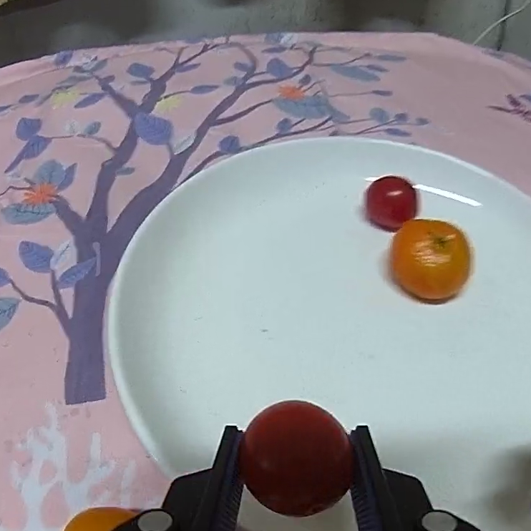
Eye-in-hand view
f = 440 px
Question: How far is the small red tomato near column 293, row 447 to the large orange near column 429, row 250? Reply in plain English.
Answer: Straight-line distance, the small red tomato near column 293, row 447 to the large orange near column 429, row 250: 13.5 cm.

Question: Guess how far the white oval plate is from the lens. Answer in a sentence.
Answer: From the viewpoint of this photo, the white oval plate is 21.9 cm away.

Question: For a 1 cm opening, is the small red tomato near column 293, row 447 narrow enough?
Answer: No.

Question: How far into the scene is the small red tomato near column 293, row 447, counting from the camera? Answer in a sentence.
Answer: The distance between the lens and the small red tomato near column 293, row 447 is 10.5 cm.

